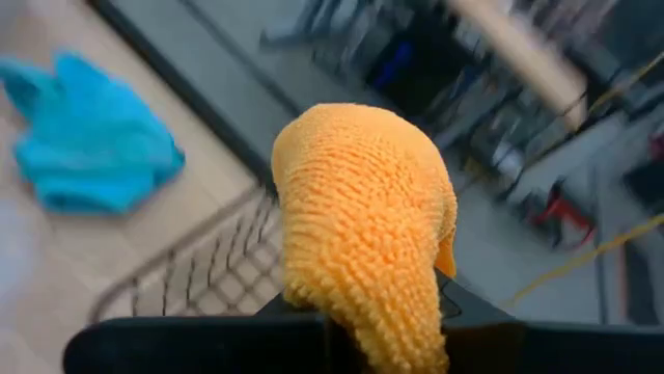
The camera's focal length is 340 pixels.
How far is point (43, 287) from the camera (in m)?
0.265
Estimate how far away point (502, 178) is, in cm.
242.3
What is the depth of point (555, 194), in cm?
255.9
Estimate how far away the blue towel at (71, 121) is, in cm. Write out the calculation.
Physical span: about 15.2 cm
Opposite edges: (31, 66), (133, 205)
Apparent span = sqrt((133 - 31)^2 + (205 - 66)^2) = 172 px
Depth = focal length * physical span / apparent span = 340 * 15.2 / 172 = 30.0 cm
